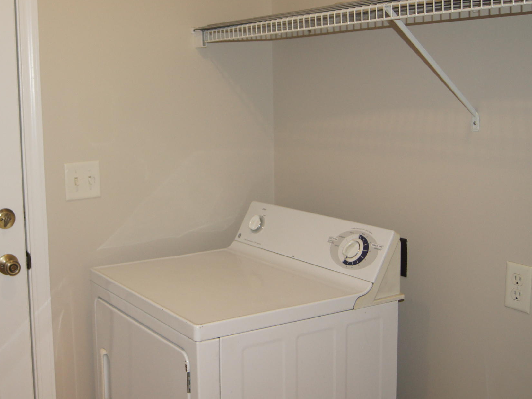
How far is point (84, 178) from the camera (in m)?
2.248
